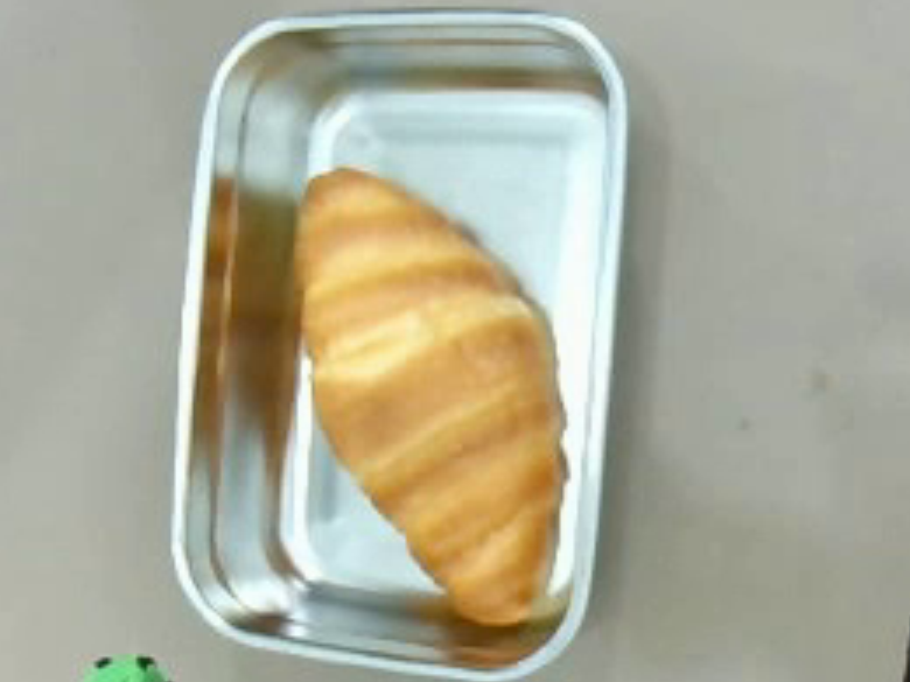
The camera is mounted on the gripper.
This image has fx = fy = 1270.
To pick up the croissant at pixel (428, 347), how wide is it across in centimetres? Reply in plain English.

From the image, the width of the croissant at pixel (428, 347) is estimated at 6.9 centimetres.

Okay, and how long is the croissant at pixel (428, 347) in centimetres? Reply in plain English.

In the real world, the longest dimension of the croissant at pixel (428, 347) is about 12.5 centimetres.

Along the viewing direction, how far away is the croissant at pixel (428, 347) in centimetres? Reply in plain English.

In this image, the depth of the croissant at pixel (428, 347) is roughly 34.9 centimetres.

